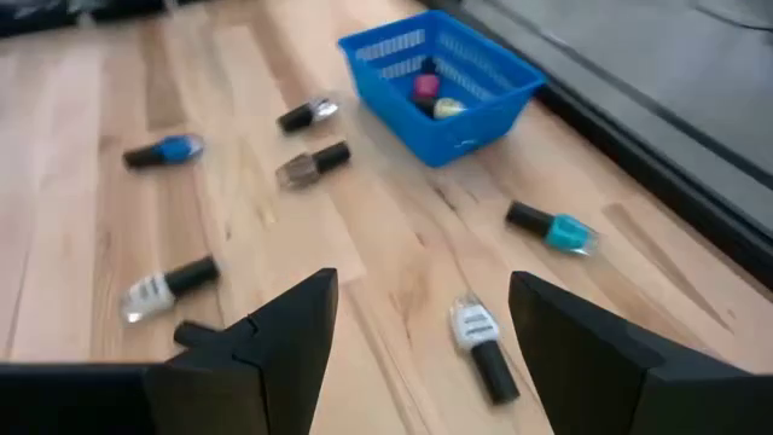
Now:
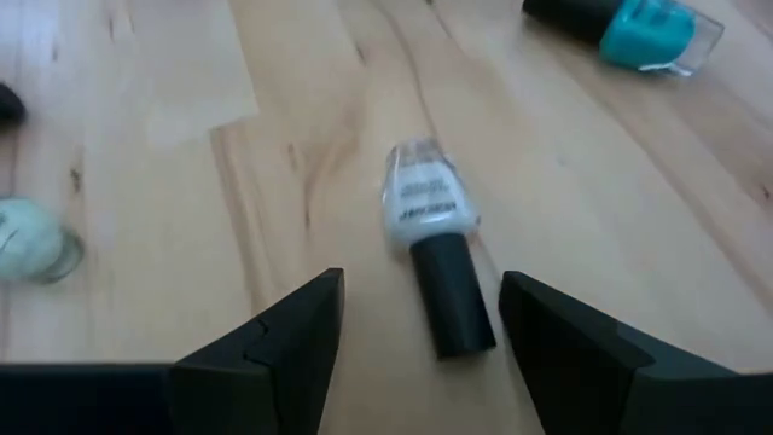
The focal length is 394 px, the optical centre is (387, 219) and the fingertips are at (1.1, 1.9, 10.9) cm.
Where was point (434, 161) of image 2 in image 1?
[476, 304]
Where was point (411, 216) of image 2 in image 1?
[471, 333]
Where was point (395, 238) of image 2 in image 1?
[463, 345]
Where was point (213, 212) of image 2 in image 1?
[353, 334]
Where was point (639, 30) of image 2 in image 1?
[563, 234]
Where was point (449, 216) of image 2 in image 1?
[490, 332]
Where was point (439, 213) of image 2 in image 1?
[484, 331]
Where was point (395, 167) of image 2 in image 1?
[457, 308]
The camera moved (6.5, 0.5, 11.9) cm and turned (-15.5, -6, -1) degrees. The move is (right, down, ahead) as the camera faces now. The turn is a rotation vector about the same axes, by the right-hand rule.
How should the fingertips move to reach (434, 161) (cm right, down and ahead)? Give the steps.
Same point in image 1: (476, 304)
Lens distortion: small
Without the rotation = (476, 304) rotated by (15.5, 6, 1) degrees = (518, 199)
Parallax in x = 518 - 434 = 84 px
Pixels from centre = 518 - 387 = 131 px
Depth = (focal length * move right - pixels from centre * move ahead) / parallax = (394 * 6.5 - 131 * 11.9) / 84 = (2561 - 1558.9) / 84 = 1002.1 / 84 = 11.9 cm
Right of the camera = (x - centre x) * depth / focal length = (434 - 387) * 11.9 / 394 = 1.4 cm
Down from the camera = (y - centre y) * depth / focal length = (161 - 219) * 11.9 / 394 = -1.8 cm
From the fingertips = (right, down, depth) - fingertips = (1.4, -1.8, 11.9) - (1.1, 1.9, 10.9) = (0.3, -3.7, 1.0) cm
Is that point where the fingertips would close? no
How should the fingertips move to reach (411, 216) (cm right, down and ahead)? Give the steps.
Same point in image 1: (471, 333)
Lens distortion: small
Without the rotation = (471, 333) rotated by (15.5, 6, 1) degrees = (510, 227)
Parallax in x = 510 - 411 = 99 px
Pixels from centre = 510 - 387 = 123 px
Depth = (focal length * move right - pixels from centre * move ahead) / parallax = (394 * 6.5 - 123 * 11.9) / 99 = (2561 - 1463.7) / 99 = 1097.3 / 99 = 11.1 cm
Right of the camera = (x - centre x) * depth / focal length = (411 - 387) * 11.1 / 394 = 0.7 cm
Down from the camera = (y - centre y) * depth / focal length = (216 - 219) * 11.1 / 394 = -0.1 cm
From the fingertips = (right, down, depth) - fingertips = (0.7, -0.1, 11.1) - (1.1, 1.9, 10.9) = (-0.4, -2.0, 0.2) cm
Is that point where the fingertips would close? maybe
